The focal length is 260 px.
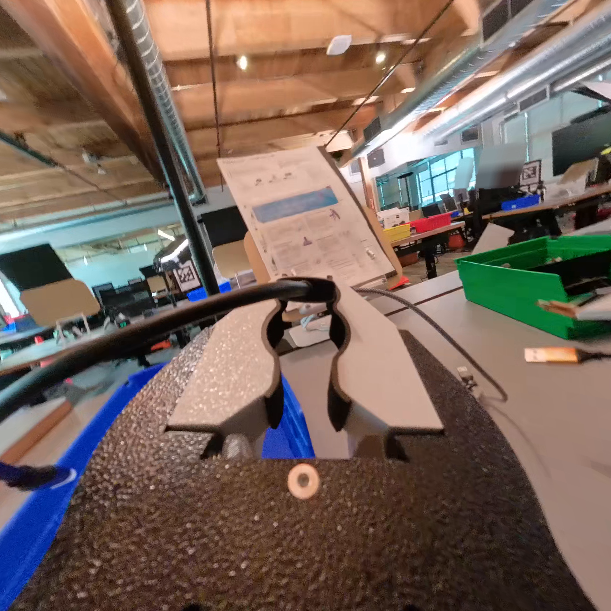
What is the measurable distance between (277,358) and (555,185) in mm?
4221

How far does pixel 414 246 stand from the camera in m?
2.22

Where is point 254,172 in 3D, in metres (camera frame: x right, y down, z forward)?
(-0.129, -0.336, 0.649)

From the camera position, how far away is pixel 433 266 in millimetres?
2535

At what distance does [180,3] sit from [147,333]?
4002 mm

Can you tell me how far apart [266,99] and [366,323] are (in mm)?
5065

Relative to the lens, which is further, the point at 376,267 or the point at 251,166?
the point at 251,166

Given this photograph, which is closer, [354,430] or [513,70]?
[354,430]

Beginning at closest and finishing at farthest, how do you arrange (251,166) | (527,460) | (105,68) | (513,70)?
(527,460) < (251,166) < (105,68) < (513,70)

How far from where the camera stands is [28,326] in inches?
159.23

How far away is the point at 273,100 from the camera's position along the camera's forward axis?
400.4 centimetres

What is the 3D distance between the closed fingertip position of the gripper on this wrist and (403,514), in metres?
0.12

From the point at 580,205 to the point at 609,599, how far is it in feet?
12.51

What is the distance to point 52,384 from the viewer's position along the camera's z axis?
6.6 centimetres

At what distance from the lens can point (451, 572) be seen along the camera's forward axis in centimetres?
4.0

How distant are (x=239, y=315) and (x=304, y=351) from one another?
48.9 cm

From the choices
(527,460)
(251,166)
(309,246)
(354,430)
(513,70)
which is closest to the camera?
(354,430)

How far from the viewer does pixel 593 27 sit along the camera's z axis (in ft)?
12.32

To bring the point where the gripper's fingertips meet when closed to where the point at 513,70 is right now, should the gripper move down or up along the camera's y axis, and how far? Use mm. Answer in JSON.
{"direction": "up", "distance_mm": 4261}

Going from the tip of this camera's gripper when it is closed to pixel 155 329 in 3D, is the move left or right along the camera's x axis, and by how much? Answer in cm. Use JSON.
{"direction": "left", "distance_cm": 4.3}

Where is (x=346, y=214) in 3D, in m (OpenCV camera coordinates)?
(0.103, -0.226, 0.640)

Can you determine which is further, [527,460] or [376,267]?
[376,267]

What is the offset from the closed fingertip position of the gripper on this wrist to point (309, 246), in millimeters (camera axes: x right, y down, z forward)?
(8, -122, 440)

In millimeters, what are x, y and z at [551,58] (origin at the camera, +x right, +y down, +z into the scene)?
(4167, -4183, 4345)

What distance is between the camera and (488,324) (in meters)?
0.48

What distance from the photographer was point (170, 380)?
7.5 cm

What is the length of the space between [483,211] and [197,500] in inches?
168.27
